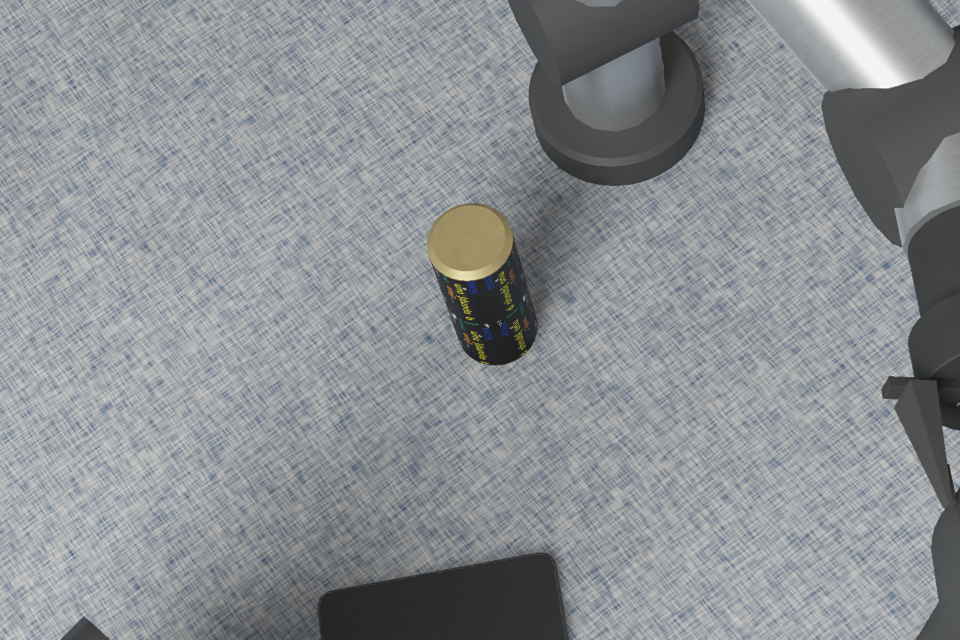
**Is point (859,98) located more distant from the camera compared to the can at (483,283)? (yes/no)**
No.

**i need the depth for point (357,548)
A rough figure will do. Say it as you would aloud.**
One hundred fifty-two centimetres.

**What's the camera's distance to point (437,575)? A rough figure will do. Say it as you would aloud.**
One hundred fifty centimetres.

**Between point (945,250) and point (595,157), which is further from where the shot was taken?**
Point (595,157).

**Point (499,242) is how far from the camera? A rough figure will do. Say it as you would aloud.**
One hundred forty-five centimetres.

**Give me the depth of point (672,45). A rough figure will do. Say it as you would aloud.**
One hundred sixty-one centimetres.

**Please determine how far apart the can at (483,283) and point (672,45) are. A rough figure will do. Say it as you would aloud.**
Twenty-six centimetres.

